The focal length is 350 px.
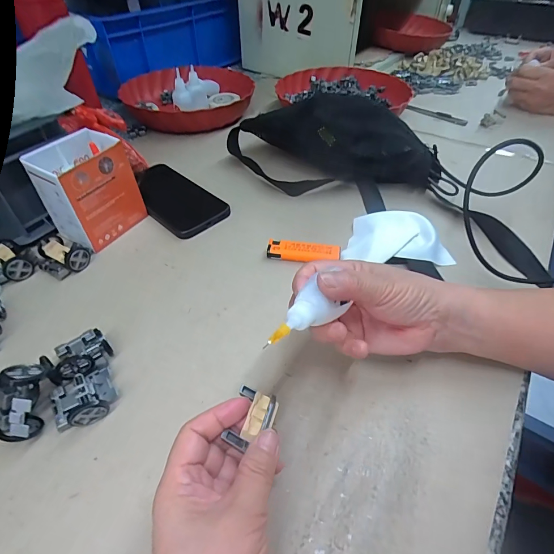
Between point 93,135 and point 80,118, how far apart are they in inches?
4.59

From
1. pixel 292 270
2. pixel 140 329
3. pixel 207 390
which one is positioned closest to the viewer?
pixel 207 390

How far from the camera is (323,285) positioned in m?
0.226

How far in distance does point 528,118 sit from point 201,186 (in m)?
0.630

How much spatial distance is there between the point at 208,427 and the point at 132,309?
17.3 centimetres

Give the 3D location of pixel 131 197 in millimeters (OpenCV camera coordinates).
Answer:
(-175, -96, 418)

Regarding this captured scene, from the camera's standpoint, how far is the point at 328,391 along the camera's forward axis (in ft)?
0.917

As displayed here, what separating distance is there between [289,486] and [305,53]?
87.8 centimetres

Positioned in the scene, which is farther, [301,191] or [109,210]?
[301,191]

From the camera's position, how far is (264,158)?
1.785 ft

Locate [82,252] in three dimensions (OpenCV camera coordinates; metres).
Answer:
(-0.208, -0.026, 0.374)

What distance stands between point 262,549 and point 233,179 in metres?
0.437

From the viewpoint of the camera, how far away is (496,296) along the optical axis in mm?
277

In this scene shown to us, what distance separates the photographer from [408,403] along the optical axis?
274 millimetres

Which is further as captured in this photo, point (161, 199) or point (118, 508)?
point (161, 199)

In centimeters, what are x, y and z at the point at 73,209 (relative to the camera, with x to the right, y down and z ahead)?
(-21.0, -6.9, 36.0)

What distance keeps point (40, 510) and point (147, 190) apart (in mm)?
387

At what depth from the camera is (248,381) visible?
0.954 ft

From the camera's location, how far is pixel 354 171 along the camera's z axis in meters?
0.480

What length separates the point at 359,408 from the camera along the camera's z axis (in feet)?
0.882

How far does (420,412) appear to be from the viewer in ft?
0.884

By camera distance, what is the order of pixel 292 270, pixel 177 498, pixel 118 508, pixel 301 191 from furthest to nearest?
pixel 301 191, pixel 292 270, pixel 118 508, pixel 177 498
